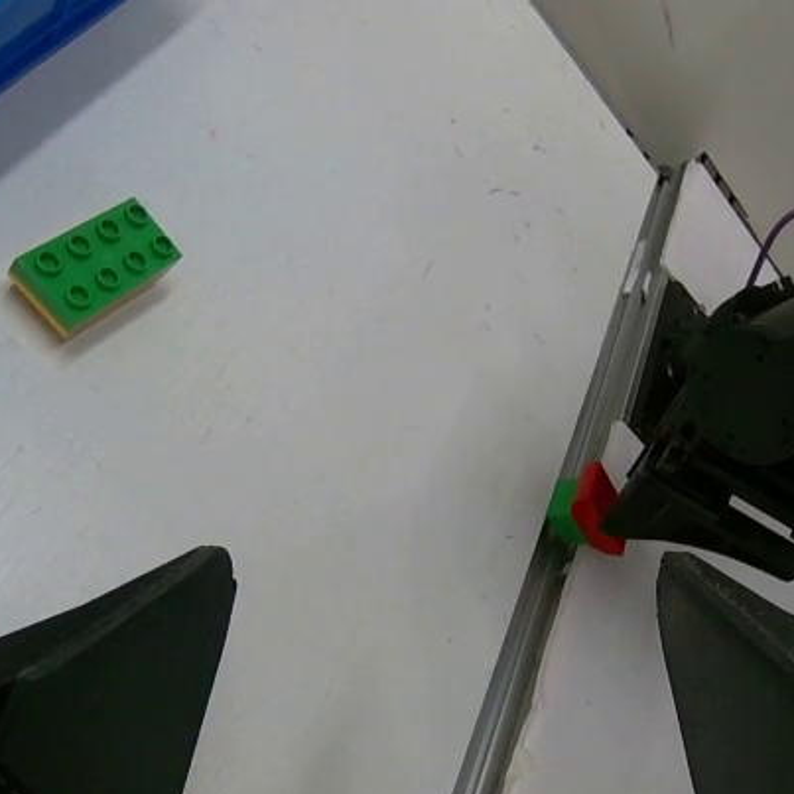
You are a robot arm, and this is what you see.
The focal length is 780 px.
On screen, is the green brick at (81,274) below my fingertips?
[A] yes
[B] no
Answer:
[B] no
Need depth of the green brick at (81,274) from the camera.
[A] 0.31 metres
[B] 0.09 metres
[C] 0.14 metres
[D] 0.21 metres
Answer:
[A] 0.31 metres
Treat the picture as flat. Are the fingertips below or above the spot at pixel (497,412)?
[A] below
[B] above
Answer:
[A] below
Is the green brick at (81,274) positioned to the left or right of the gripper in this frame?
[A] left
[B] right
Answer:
[A] left
